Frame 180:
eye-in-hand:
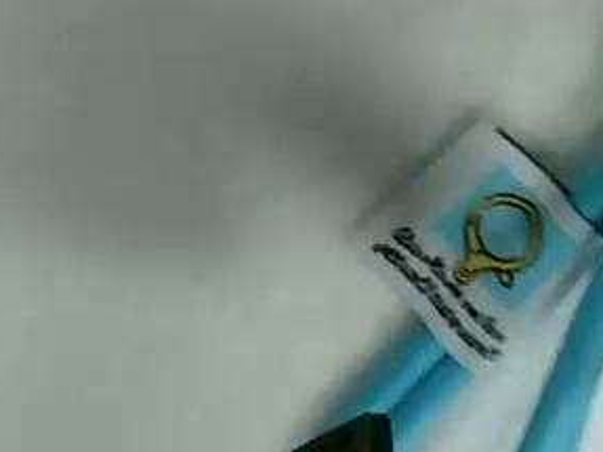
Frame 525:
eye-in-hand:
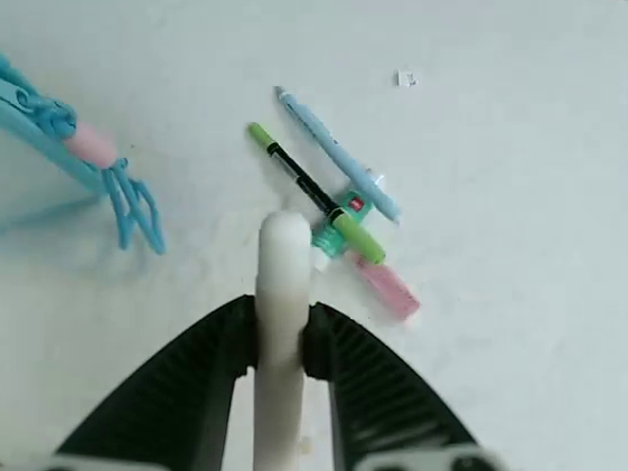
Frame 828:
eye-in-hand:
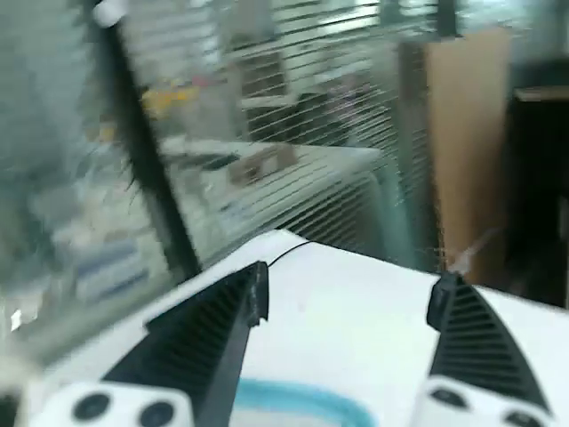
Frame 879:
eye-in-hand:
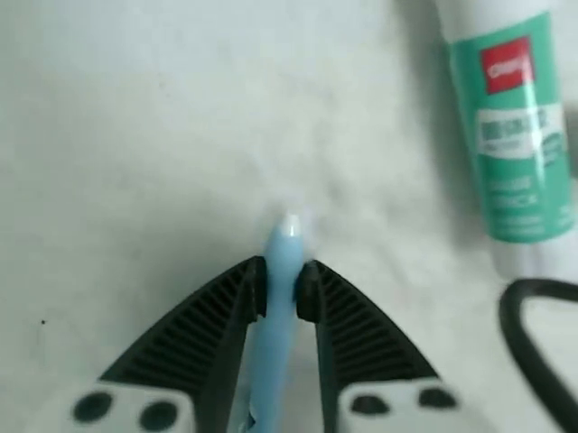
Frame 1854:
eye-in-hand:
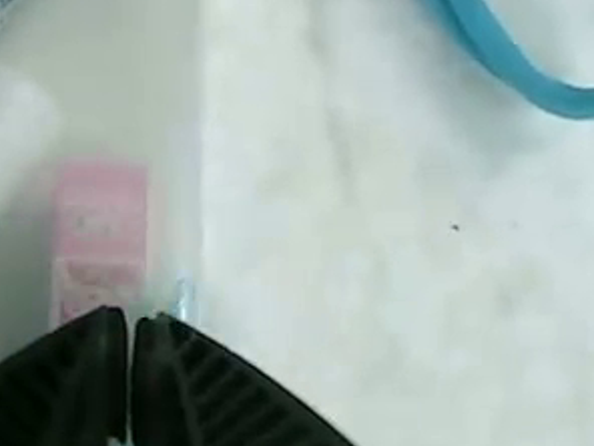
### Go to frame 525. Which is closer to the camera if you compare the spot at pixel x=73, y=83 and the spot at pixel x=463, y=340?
The spot at pixel x=463, y=340

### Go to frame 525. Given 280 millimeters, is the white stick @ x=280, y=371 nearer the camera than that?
Yes

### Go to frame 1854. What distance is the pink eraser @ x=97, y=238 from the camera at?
156 millimeters

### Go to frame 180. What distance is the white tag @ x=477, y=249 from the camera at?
147 millimeters

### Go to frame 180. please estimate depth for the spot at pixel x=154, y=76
149 millimeters

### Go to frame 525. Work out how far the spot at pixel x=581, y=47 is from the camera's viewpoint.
408 millimeters

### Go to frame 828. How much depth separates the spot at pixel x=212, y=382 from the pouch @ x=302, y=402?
346 millimeters

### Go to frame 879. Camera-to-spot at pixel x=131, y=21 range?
122 millimeters

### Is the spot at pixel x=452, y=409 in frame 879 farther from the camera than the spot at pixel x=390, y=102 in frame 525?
No

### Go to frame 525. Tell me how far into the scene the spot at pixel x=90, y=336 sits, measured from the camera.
333 millimeters

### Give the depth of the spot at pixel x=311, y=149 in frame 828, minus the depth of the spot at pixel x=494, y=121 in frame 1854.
788 millimeters

